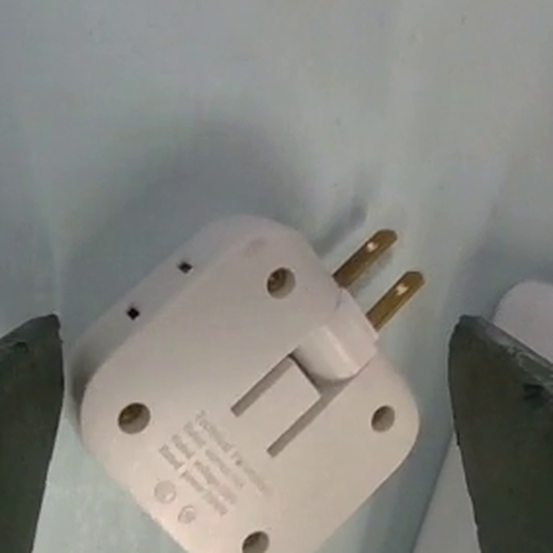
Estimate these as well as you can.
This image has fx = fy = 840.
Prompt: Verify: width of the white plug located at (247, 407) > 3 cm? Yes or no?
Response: Yes.

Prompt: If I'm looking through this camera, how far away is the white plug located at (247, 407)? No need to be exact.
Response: About 15 cm.

